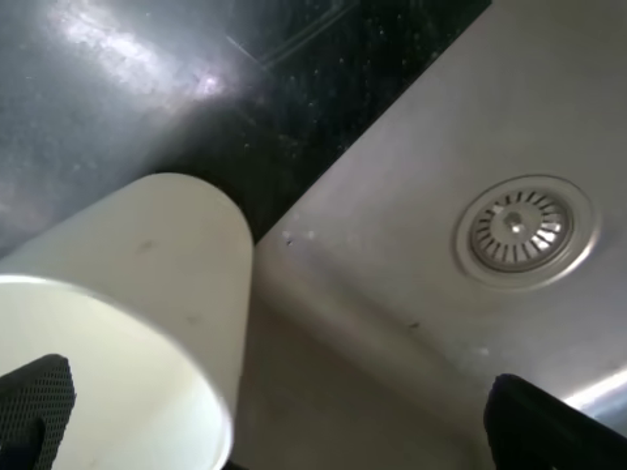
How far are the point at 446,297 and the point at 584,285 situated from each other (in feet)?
0.172

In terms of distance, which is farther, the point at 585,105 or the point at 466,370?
the point at 466,370

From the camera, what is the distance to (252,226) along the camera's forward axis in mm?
166

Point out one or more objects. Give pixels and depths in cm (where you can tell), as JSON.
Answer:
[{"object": "sink", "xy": [594, 131], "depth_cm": 14.4}, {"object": "tilted white cup", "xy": [124, 287]}]

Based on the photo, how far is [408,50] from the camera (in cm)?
13.3

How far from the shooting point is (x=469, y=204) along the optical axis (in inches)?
6.22

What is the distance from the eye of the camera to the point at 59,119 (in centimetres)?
14.5

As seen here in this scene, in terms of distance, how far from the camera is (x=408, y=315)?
0.188 m

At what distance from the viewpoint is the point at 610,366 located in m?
0.198

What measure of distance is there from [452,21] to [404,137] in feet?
0.119

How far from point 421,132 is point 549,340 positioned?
0.113m

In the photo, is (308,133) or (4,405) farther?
(308,133)

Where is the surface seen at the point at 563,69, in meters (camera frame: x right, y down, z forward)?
(0.075, -0.050, 0.135)

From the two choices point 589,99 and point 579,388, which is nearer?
point 589,99

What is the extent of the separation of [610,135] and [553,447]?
0.111 m

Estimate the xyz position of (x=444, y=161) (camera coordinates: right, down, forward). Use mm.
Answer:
(44, -25, 150)

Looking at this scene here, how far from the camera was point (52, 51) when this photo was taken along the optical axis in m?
0.134

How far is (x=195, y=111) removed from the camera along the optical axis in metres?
0.143
